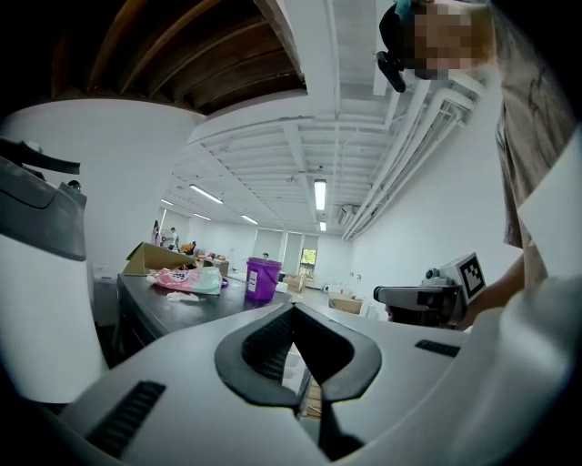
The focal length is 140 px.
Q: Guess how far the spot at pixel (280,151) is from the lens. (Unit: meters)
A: 1.954 m
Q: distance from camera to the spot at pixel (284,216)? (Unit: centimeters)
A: 441.5 cm
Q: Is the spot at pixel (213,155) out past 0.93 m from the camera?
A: yep
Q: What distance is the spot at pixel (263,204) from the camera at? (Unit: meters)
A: 4.106 m
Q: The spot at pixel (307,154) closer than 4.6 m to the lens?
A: yep
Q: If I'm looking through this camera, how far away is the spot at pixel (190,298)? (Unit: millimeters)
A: 368 mm
